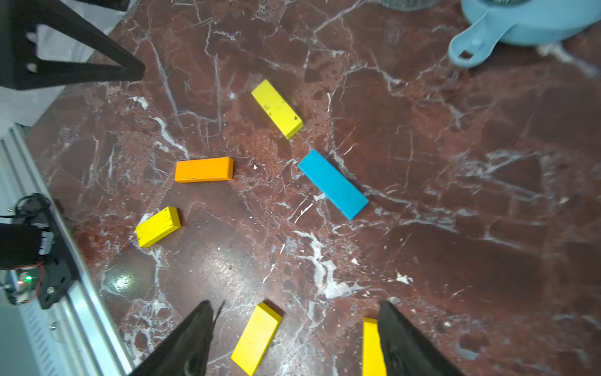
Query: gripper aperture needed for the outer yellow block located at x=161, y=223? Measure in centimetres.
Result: 3.4 cm
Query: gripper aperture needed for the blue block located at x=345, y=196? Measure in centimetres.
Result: 2.9 cm
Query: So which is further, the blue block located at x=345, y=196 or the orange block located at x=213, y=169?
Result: the orange block
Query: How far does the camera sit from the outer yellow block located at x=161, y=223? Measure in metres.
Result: 0.299 m
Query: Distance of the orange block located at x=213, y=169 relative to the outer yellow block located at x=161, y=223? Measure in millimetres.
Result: 103 mm
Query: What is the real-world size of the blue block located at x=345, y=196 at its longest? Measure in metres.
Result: 0.089 m
